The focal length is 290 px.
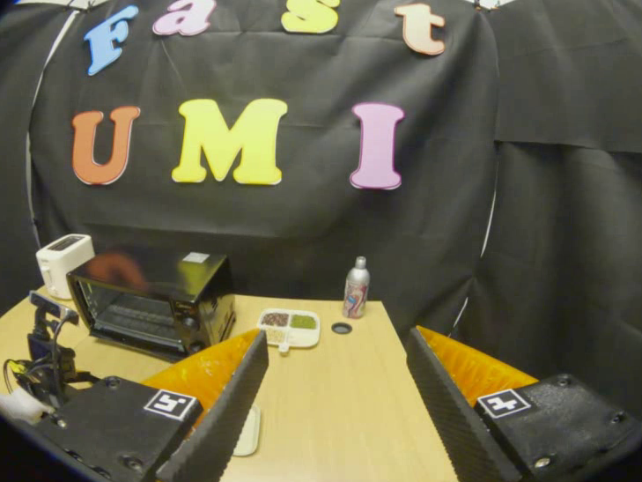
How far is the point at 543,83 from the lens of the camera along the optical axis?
1.540 feet

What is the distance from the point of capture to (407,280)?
875 mm

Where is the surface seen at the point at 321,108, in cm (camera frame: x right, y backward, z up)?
(-0.3, -75.8, 44.5)

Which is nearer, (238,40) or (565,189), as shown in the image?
(565,189)

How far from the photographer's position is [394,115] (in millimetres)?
742

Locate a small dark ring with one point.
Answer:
(341, 329)

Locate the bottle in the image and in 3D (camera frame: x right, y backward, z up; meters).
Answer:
(355, 287), at (0.086, -0.707, -0.135)

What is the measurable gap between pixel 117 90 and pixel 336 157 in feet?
2.635

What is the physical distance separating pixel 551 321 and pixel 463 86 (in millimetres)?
845

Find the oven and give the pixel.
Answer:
(155,302)

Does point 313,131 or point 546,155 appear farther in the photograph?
point 313,131

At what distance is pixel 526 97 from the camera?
55.4cm

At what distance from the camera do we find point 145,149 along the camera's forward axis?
2.387ft

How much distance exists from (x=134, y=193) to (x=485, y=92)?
1214 millimetres

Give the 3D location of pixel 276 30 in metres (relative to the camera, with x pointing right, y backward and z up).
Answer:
(-0.161, -0.685, 0.795)

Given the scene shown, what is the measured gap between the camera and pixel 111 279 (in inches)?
17.80

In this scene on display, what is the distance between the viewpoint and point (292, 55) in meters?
0.712

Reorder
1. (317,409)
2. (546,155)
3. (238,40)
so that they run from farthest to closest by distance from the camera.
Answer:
(238,40) > (546,155) > (317,409)

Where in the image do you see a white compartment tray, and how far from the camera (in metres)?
(290, 327), 0.657 metres

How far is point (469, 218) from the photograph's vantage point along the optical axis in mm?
808

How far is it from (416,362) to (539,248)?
0.679 m
